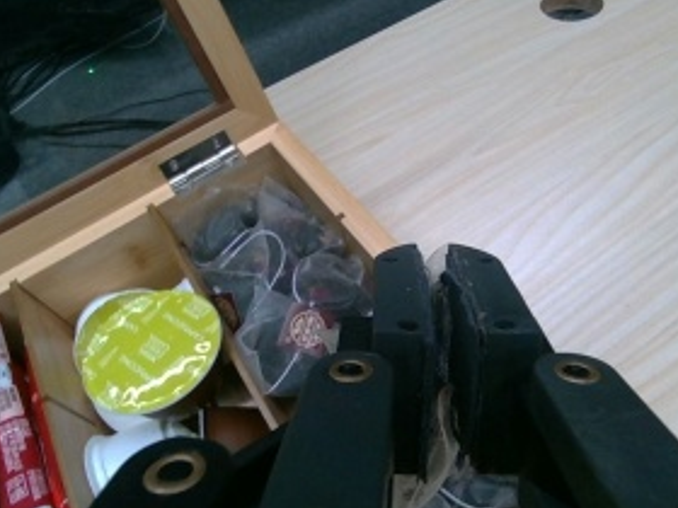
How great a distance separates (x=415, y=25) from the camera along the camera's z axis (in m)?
0.449

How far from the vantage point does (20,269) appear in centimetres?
26.4

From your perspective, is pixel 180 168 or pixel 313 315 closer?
pixel 313 315

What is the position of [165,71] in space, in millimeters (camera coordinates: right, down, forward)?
(-558, -596, 1779)

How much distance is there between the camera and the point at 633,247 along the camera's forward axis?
275 mm

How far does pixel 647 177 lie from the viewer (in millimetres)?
301

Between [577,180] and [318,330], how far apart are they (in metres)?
0.194

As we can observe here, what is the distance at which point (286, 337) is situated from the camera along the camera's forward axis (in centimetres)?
22.3

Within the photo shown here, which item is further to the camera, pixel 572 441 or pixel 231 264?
pixel 231 264

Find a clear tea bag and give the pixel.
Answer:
(432, 446)

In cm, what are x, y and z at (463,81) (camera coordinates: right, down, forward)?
(9.4, -13.0, 39.1)

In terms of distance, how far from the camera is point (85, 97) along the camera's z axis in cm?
175.6

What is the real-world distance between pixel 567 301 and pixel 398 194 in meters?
0.125

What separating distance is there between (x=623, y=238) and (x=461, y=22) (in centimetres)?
24.9

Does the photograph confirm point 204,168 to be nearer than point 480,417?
No

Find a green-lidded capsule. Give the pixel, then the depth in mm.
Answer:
(146,349), 205 mm

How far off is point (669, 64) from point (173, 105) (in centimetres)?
153.2

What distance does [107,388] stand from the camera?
198mm

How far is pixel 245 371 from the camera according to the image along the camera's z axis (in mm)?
201
